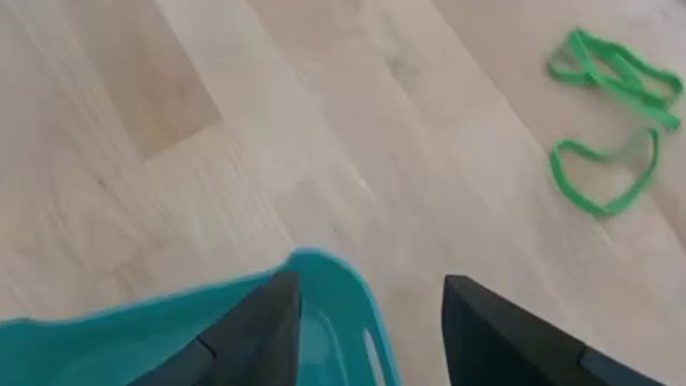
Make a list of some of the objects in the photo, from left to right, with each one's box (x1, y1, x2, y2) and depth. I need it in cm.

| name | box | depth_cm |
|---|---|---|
| green rubber band | [546, 30, 684, 131] | 30.5 |
| green rubber band | [549, 128, 659, 218] | 27.8 |

